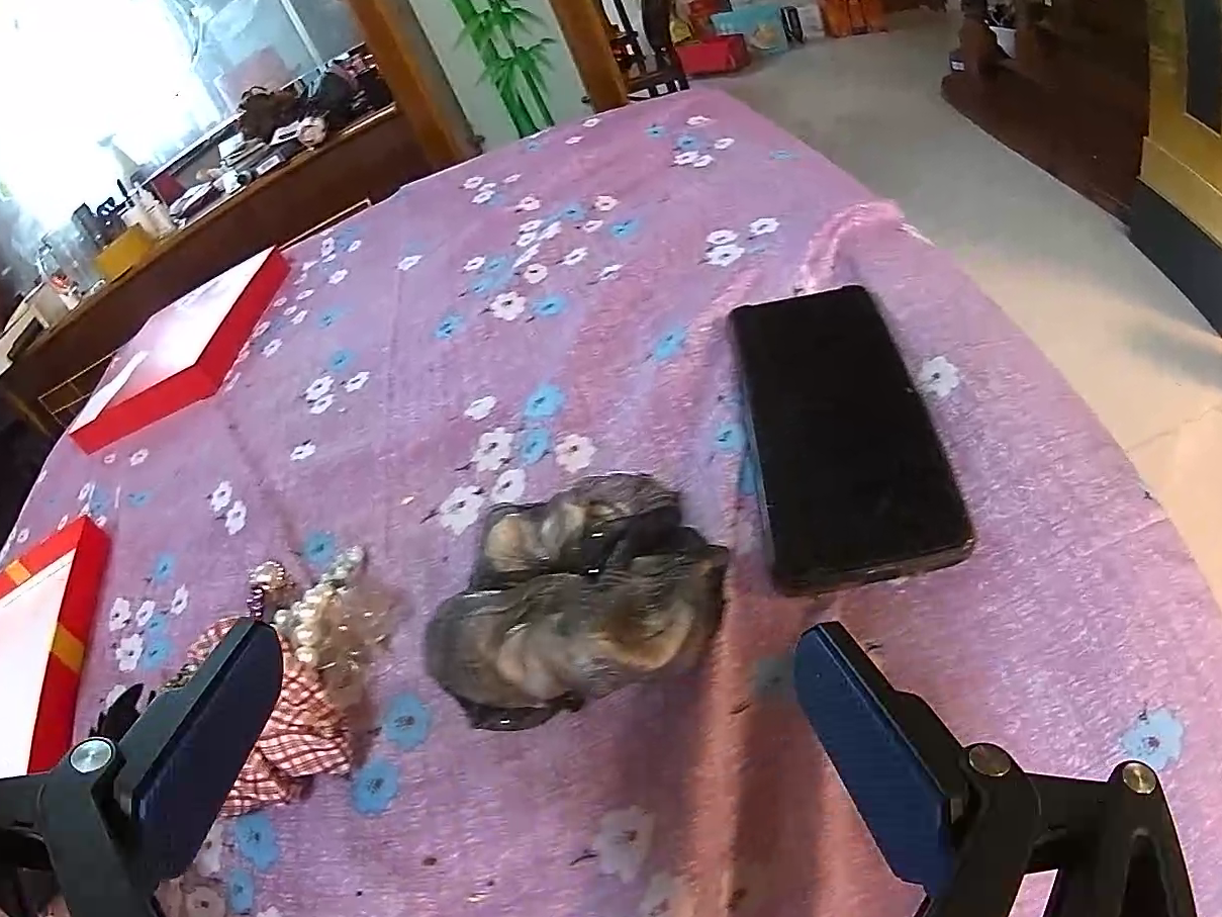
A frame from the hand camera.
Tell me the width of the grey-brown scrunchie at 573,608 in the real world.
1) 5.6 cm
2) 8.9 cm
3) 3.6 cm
2
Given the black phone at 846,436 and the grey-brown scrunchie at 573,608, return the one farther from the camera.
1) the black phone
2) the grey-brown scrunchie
1
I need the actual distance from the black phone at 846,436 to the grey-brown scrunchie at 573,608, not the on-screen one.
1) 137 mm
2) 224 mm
1
